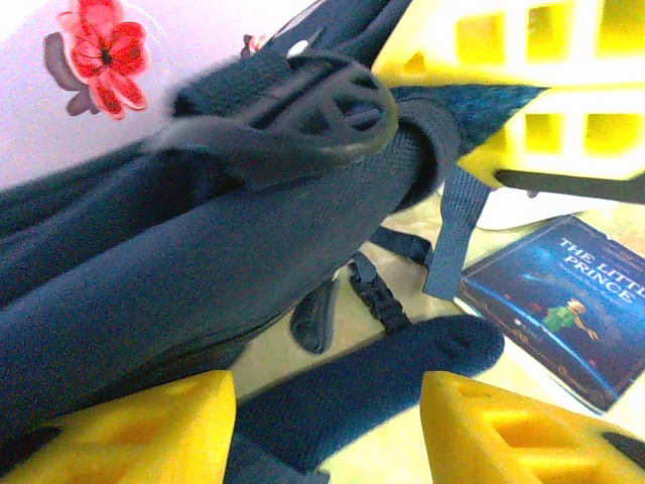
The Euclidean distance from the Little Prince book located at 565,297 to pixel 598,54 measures 341 mm.
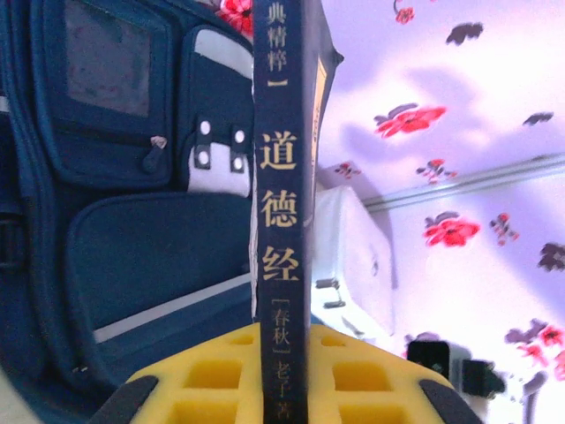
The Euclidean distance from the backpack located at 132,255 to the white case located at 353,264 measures 375 mm.
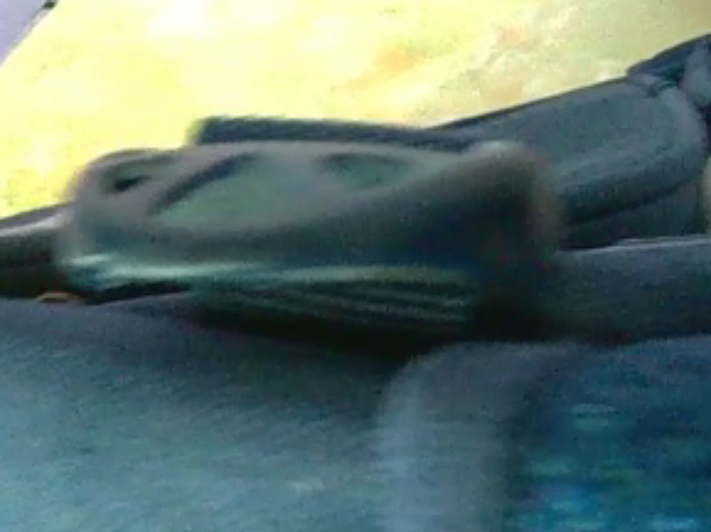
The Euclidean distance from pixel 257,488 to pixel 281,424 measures 5 mm.
